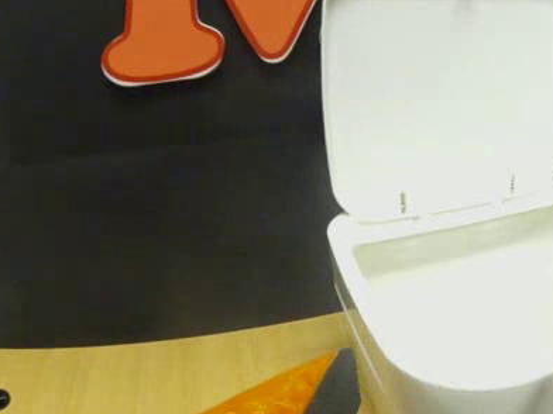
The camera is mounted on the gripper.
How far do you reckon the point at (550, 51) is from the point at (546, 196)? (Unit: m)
0.075 m
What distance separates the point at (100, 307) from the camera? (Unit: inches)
13.2 in
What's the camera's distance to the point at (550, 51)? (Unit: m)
0.151 m
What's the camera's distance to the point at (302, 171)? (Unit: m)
0.286 m
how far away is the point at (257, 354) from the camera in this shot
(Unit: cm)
35.2 cm
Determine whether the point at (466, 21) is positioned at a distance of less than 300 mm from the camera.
yes
